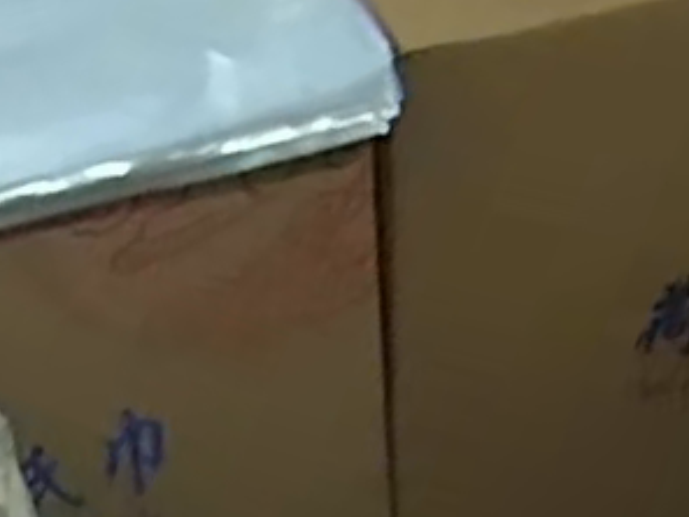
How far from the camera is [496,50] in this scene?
2.080ft

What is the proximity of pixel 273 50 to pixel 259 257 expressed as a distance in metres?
0.101

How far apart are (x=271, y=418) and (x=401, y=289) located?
3.67 inches

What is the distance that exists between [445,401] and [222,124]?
0.789 feet

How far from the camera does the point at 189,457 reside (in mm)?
734

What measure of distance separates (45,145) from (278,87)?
0.099m

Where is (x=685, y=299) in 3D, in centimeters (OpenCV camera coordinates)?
(16.9, 2.1, 76.7)

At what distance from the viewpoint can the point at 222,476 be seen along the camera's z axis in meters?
0.751

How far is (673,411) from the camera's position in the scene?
32.22 inches

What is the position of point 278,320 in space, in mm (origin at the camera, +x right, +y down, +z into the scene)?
(-32, 29, 705)

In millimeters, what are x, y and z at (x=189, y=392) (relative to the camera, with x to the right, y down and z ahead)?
(-74, 64, 704)

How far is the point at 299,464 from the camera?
77.2 cm

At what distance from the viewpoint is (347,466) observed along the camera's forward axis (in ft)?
2.583

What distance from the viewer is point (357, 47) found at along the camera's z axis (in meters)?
0.618

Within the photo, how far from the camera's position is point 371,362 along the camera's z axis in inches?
29.46

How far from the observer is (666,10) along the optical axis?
0.654 meters
